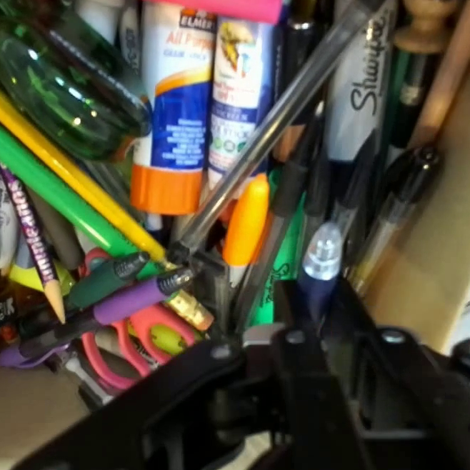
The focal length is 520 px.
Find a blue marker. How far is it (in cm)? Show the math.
Position in the image: (316, 281)
Edge pixels: (302, 266), (337, 276)
Size in pixels = sqrt((337 - 302)^2 + (276 - 266)^2) = 36 px
True size ≈ 1.1 cm
Depth = focal length * true size / size in pixels = 520 * 1.1 / 36 = 15.9 cm
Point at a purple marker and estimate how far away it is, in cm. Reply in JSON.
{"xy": [151, 291], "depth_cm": 20.2}
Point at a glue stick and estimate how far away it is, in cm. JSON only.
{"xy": [179, 29], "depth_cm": 17.3}
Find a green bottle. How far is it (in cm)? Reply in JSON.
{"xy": [71, 83], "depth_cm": 14.8}
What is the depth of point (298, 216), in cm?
20.4
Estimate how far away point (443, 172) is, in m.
0.170
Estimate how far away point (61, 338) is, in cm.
23.7
